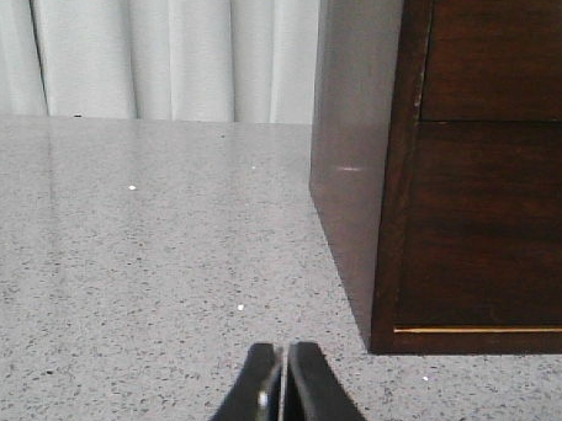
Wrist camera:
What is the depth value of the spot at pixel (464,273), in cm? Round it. 28 centimeters.
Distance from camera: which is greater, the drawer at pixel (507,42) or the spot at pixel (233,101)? The spot at pixel (233,101).
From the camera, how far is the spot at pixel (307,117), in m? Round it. 0.76 meters.
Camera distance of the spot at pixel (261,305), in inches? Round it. 13 inches.
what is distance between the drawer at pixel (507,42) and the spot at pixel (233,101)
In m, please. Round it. 0.53 meters.
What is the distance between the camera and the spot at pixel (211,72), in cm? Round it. 73 centimeters.
